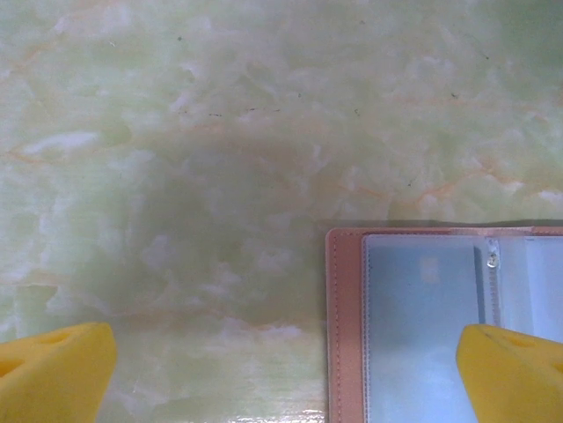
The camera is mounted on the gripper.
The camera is 15.4 cm above the tabletop.
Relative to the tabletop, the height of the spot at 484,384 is 7.5 cm.
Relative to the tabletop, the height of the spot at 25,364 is 7.8 cm.
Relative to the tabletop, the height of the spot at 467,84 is 0.0 cm.
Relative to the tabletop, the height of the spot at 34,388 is 8.0 cm.
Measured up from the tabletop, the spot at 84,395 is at 6.2 cm.
